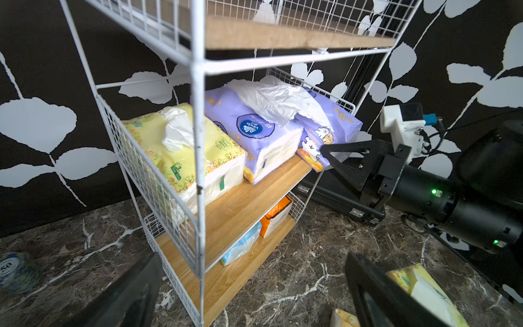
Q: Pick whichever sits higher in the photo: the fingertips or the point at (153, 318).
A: In the photo, the fingertips appear higher than the point at (153, 318).
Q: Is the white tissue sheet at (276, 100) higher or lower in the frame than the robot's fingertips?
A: The white tissue sheet at (276, 100) is higher in the frame.
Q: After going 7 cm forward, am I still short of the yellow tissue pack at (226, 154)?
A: Yes
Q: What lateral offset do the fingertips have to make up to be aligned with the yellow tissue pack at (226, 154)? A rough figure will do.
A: 3 cm left, roughly.
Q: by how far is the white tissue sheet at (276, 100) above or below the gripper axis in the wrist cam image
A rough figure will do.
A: 5 cm up in the tool frame.
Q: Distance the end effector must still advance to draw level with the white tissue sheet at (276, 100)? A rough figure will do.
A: Estimated 17 cm.
